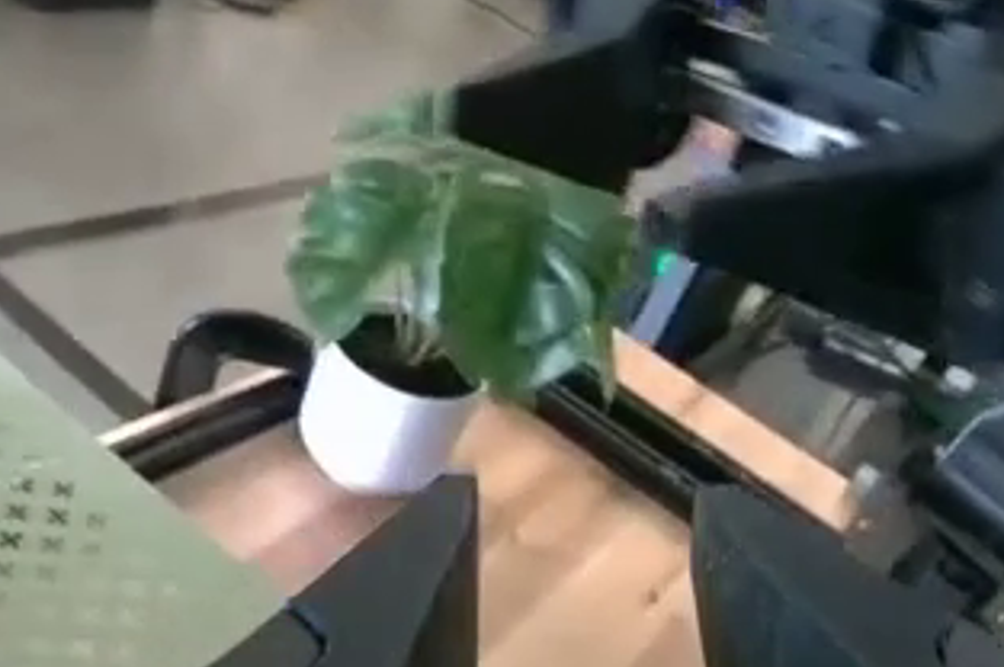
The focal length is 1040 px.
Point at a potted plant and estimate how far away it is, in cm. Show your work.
Pixel: (457, 293)
Endpoints: (296, 293), (617, 293)
Span in pixels = 617 − 296 = 321 px
True span ≈ 14.8 cm
Depth = focal length × true span ÷ span in pixels = 1040 × 14.8 ÷ 321 = 48.0 cm
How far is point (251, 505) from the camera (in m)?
0.55
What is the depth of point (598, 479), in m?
0.70
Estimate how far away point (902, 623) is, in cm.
7.3
